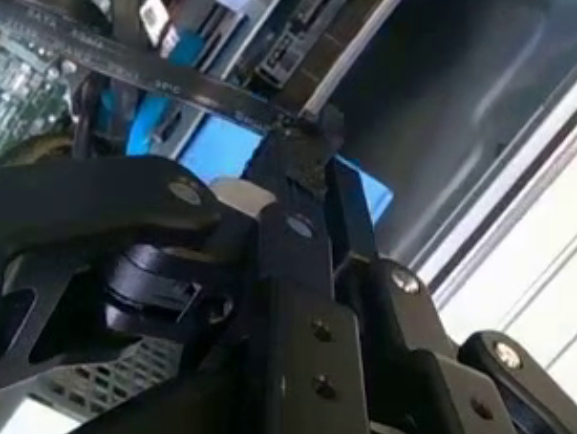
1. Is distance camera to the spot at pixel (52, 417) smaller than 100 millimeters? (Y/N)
N
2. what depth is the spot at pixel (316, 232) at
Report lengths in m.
Around 0.125 meters.
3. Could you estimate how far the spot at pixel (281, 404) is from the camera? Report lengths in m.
Approximately 0.078 meters.
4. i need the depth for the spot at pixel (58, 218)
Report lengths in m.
I'd estimate 0.090 meters.
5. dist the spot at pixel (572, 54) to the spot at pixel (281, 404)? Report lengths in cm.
Roughly 15.0 centimeters.
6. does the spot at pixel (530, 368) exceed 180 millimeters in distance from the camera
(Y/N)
N
